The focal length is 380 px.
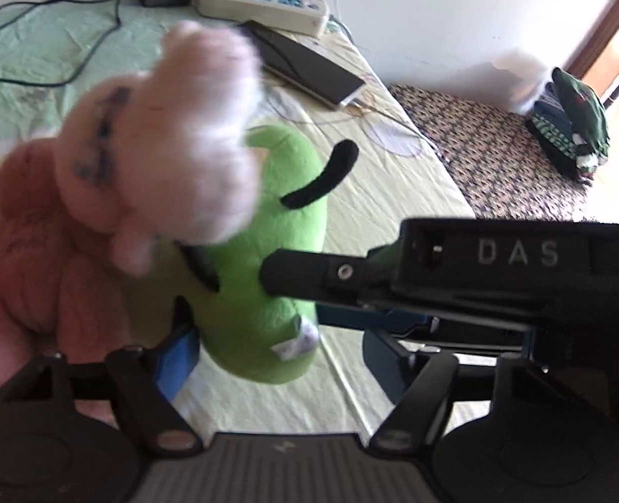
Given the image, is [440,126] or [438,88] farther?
[438,88]

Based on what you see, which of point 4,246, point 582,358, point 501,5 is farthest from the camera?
point 501,5

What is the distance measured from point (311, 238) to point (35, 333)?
0.141 m

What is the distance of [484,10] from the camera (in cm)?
61.4

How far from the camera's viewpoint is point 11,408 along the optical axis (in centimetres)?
5.5

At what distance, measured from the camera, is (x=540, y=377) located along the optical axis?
8.0 cm

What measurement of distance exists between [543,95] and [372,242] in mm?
903

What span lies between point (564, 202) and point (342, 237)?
729 mm

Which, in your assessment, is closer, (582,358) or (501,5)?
(582,358)

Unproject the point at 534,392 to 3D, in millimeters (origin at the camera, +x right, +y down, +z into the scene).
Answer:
(57, 36, 77)

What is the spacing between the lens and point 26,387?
6.8 centimetres

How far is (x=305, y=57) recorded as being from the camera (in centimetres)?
36.1

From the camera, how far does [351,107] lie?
35.0 centimetres

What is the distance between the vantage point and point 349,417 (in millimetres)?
190

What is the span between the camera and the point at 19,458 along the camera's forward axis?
4.2 centimetres

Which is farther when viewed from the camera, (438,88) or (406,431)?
(438,88)

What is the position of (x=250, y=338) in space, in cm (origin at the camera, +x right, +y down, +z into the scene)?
(-2.1, 3.2, 13.3)

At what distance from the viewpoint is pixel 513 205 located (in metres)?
0.601

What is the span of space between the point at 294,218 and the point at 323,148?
176mm

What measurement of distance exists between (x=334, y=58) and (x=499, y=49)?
1.992 feet

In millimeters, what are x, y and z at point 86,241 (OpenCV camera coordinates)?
(-102, -4, 150)

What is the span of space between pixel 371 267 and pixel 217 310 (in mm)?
60

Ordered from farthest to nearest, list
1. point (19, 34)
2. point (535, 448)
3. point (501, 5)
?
point (501, 5) > point (19, 34) > point (535, 448)
